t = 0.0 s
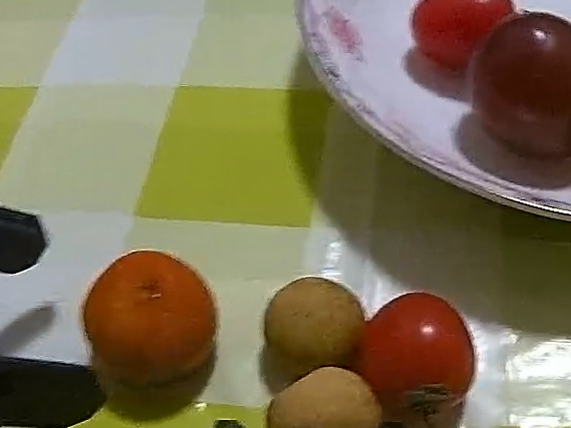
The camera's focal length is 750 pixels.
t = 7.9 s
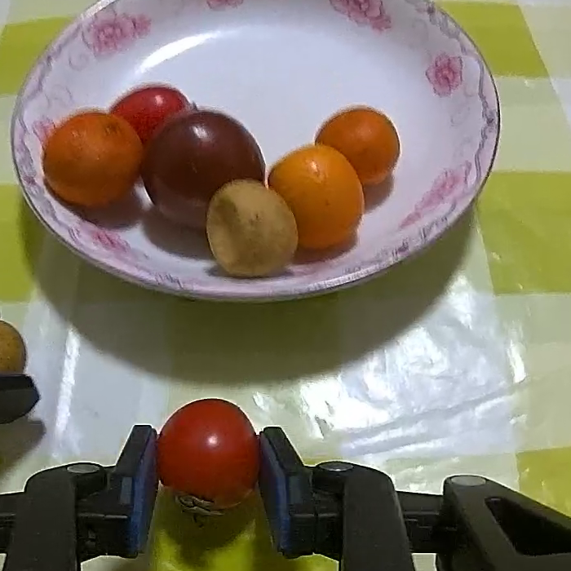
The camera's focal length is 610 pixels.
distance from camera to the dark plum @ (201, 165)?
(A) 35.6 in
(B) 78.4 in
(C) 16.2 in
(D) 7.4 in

D

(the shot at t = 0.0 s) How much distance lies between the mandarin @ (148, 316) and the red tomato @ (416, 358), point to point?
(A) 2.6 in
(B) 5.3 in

A

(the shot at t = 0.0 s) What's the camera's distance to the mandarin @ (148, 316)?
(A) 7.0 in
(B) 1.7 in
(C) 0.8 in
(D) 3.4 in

A

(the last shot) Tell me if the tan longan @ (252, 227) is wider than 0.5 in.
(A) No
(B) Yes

B

